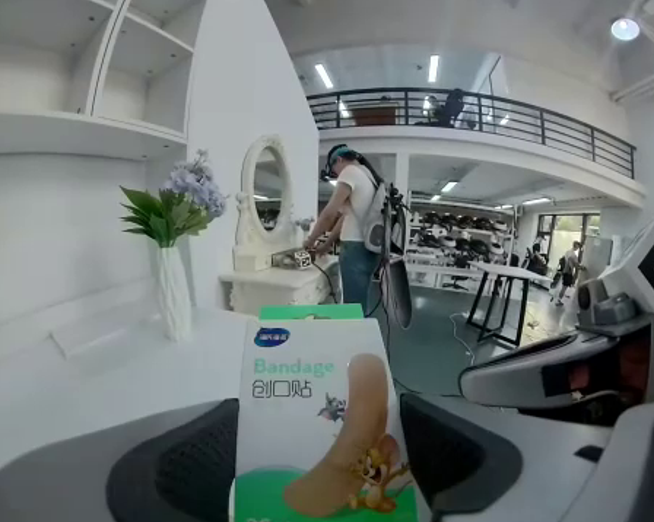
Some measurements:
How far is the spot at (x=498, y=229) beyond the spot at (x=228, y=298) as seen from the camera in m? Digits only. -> 2.5
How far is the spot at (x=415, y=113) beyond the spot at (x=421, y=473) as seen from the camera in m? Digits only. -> 3.7
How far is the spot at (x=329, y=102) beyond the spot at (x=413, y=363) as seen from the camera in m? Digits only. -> 2.5
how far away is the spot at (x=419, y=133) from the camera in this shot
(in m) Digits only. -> 3.6
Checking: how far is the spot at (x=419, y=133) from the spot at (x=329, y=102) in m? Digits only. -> 1.9
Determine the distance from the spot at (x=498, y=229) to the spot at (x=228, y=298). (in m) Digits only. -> 4.6
